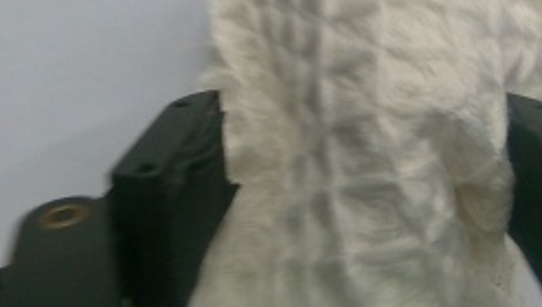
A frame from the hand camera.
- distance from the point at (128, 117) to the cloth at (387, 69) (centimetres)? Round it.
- My estimate is 9 cm.
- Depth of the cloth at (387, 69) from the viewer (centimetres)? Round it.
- Approximately 7 cm.
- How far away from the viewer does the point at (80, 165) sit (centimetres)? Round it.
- Approximately 14 cm.
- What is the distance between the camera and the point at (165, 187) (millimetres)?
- Maybe 72 mm.
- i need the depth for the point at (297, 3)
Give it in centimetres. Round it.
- It's 9 cm away.
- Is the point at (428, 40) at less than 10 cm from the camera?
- Yes.
